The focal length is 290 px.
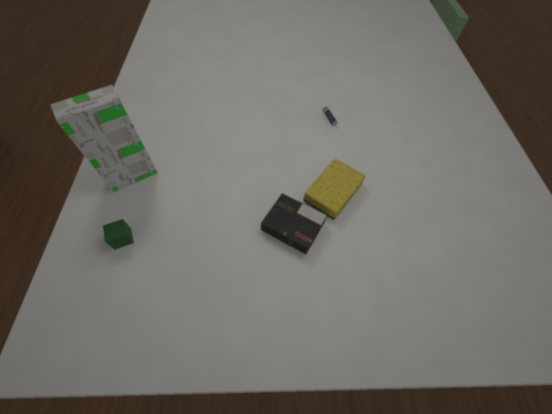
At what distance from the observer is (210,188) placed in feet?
1.772

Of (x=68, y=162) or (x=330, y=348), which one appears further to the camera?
(x=68, y=162)

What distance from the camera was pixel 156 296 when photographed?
0.435 meters

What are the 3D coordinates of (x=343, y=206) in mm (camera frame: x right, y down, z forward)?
(117, -2, 504)

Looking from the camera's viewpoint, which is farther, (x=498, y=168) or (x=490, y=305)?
(x=498, y=168)

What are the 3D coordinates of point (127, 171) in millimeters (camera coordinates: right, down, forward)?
(-263, -63, 512)

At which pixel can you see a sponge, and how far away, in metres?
[334,188], 0.515 metres

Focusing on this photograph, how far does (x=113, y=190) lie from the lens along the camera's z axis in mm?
526

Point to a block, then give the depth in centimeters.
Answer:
(118, 234), 45.1 centimeters

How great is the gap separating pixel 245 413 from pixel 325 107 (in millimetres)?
1016

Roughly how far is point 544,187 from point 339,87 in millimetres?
467

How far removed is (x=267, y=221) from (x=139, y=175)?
0.259 meters

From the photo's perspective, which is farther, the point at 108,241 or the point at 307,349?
the point at 108,241

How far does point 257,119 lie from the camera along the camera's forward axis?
639 mm

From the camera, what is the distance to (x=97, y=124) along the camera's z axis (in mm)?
418

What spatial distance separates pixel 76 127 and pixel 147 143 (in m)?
0.190

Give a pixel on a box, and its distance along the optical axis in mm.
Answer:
(105, 136), 440 mm

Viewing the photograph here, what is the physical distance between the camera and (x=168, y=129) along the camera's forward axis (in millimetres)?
616

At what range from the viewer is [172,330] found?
411 millimetres

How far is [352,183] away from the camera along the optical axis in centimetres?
52.2
